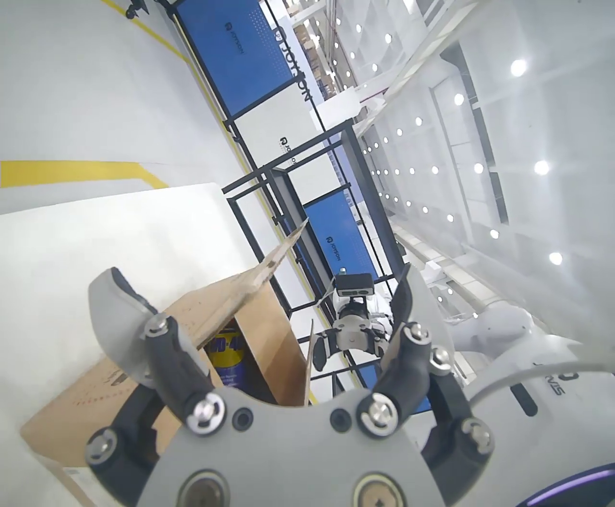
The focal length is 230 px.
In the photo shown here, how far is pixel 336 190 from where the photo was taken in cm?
286.6

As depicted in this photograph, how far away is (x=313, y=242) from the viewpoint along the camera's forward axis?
1.197 metres

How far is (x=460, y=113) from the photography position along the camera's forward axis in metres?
4.620

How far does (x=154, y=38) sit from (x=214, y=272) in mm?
2982

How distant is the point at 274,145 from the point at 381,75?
4.416m

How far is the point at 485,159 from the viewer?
4599 mm

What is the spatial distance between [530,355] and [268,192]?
9.704 feet

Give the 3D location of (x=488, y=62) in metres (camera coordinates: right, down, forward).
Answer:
(3.404, -3.419, 3.621)

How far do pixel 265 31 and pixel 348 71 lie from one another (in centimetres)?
423.8

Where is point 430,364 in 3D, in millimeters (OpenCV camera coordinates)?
(48, 38, 79)

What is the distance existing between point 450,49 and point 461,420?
6.547 m

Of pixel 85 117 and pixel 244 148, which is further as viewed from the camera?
pixel 244 148

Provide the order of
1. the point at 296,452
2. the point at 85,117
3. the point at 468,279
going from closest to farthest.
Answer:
the point at 296,452, the point at 85,117, the point at 468,279

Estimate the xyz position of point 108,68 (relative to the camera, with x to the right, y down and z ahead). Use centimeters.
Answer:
(-122.3, -124.7, 138.1)

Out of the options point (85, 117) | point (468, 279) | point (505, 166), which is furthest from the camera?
point (468, 279)

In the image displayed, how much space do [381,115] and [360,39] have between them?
6.269 feet

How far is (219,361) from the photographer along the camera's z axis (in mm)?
374

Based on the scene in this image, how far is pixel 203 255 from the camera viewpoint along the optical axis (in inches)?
21.38

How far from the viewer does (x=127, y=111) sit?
1.417 m

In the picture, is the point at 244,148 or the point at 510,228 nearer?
the point at 244,148

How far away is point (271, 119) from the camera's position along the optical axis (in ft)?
8.784

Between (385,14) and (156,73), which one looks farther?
(385,14)

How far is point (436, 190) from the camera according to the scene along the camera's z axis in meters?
6.068
